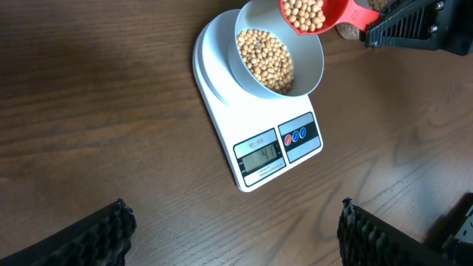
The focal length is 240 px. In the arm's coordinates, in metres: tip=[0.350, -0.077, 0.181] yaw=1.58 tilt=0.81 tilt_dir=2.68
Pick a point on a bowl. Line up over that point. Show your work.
Bowl: at (260, 17)
Spot straight below the gripper: (160, 201)
Offset right in the image ≈ 0.090 m
Offset up in the image ≈ 0.221 m
Image right, in the arm's axes = (cos(yaw), sin(yaw)) = (cos(1.58), sin(1.58)) = (-0.009, 1.000)
Image up, in the arm's axes = (-sin(yaw), cos(yaw)) = (-1.000, -0.009)
Move = offset right × image right + offset up × image up = 0.090 × (-0.009, 1.000) + 0.221 × (-1.000, -0.009) = (-0.222, 0.088) m
New position = tip + move = (0.350, -0.077) + (-0.222, 0.088) = (0.128, 0.011) m
Length of the move = √((-0.222)² + 0.088²) = 0.239 m
Lined up already (within 0.02 m)? 0.239 ≥ 0.02, so no
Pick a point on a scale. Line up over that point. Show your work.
Scale: at (267, 128)
Spot straight below the gripper: (160, 201)
Offset right in the image ≈ 0.124 m
Offset up in the image ≈ 0.094 m
Image right, in the arm's axes = (cos(yaw), sin(yaw)) = (cos(1.58), sin(1.58)) = (-0.009, 1.000)
Image up, in the arm's axes = (-sin(yaw), cos(yaw)) = (-1.000, -0.009)
Move = offset right × image right + offset up × image up = 0.124 × (-0.009, 1.000) + 0.094 × (-1.000, -0.009) = (-0.095, 0.123) m
New position = tip + move = (0.350, -0.077) + (-0.095, 0.123) = (0.255, 0.046) m
Length of the move = √((-0.095)² + 0.123²) = 0.155 m
Lined up already (within 0.02 m)? 0.155 ≥ 0.02, so no
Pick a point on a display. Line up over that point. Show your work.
Display: at (264, 154)
Spot straight below the gripper: (160, 201)
Offset right in the image ≈ 0.123 m
Offset up in the image ≈ 0.059 m
Image right, in the arm's axes = (cos(yaw), sin(yaw)) = (cos(1.58), sin(1.58)) = (-0.009, 1.000)
Image up, in the arm's axes = (-sin(yaw), cos(yaw)) = (-1.000, -0.009)
Move = offset right × image right + offset up × image up = 0.123 × (-0.009, 1.000) + 0.059 × (-1.000, -0.009) = (-0.060, 0.122) m
New position = tip + move = (0.350, -0.077) + (-0.060, 0.122) = (0.290, 0.045) m
Length of the move = √((-0.060)² + 0.122²) = 0.136 m
Lined up already (within 0.02 m)? 0.136 ≥ 0.02, so no
